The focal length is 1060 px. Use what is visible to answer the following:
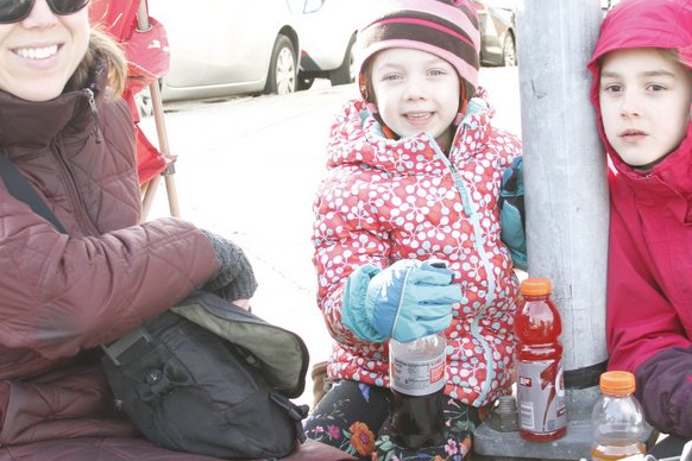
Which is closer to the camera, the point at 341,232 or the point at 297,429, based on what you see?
the point at 297,429

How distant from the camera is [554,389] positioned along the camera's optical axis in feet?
8.13

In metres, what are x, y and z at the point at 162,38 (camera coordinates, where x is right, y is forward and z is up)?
(-0.65, 3.75, 0.68)

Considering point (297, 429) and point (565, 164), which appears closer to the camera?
point (297, 429)

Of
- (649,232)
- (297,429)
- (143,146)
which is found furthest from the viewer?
(143,146)

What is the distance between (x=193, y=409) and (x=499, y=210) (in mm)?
1113

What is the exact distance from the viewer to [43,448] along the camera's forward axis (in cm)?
188

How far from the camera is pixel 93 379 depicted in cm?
202

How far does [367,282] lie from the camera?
2383 millimetres

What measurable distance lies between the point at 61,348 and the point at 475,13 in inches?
58.7

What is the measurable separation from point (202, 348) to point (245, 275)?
209 millimetres

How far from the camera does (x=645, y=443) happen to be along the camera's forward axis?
8.00ft

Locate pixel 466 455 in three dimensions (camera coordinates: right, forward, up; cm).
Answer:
(29, 258, -55)

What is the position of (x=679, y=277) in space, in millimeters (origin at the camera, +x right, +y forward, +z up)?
(746, 2344, -105)

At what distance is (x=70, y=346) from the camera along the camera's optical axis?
73.5 inches

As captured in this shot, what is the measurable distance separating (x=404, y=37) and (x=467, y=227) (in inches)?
19.8

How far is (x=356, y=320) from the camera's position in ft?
7.82

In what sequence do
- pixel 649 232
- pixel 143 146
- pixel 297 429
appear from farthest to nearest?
pixel 143 146 → pixel 649 232 → pixel 297 429

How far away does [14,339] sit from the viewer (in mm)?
1818

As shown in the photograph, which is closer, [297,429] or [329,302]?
[297,429]

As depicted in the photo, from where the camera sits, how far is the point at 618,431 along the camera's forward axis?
7.91 feet

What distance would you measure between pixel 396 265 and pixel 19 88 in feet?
2.77

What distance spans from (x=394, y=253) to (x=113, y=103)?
0.77 m
